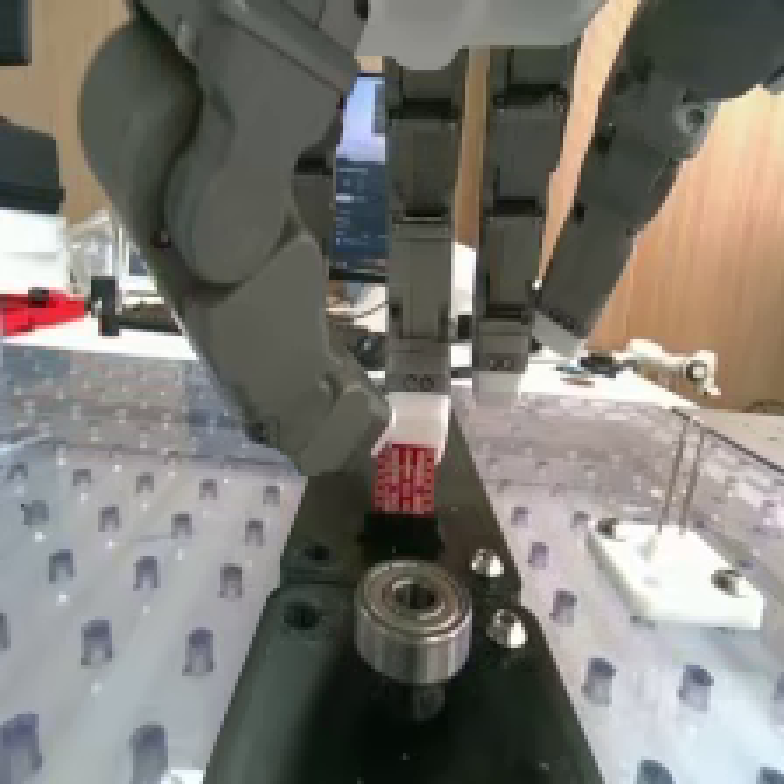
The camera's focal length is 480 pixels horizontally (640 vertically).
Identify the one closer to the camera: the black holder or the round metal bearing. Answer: The round metal bearing
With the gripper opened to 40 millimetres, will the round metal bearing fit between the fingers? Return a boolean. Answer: True
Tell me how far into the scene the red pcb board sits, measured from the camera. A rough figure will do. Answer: 155 millimetres
